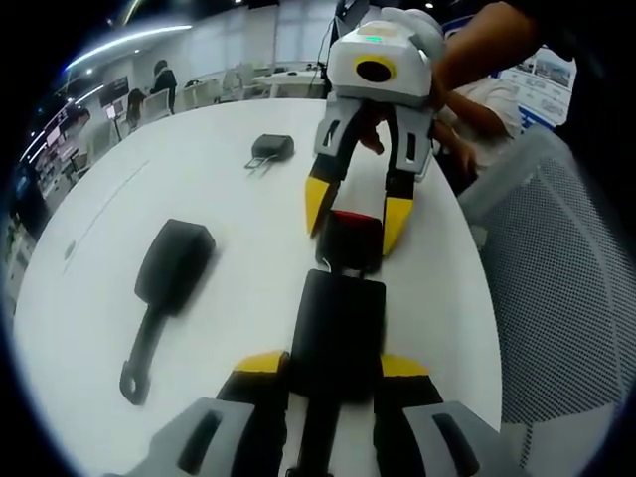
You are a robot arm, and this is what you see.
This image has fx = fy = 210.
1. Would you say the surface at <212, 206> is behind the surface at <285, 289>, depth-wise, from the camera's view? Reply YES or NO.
YES
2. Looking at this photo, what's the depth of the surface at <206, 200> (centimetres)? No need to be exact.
20
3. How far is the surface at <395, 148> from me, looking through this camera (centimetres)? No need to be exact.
16
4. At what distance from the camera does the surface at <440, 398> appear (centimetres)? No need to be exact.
6
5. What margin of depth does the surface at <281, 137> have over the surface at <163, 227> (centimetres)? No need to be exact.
12
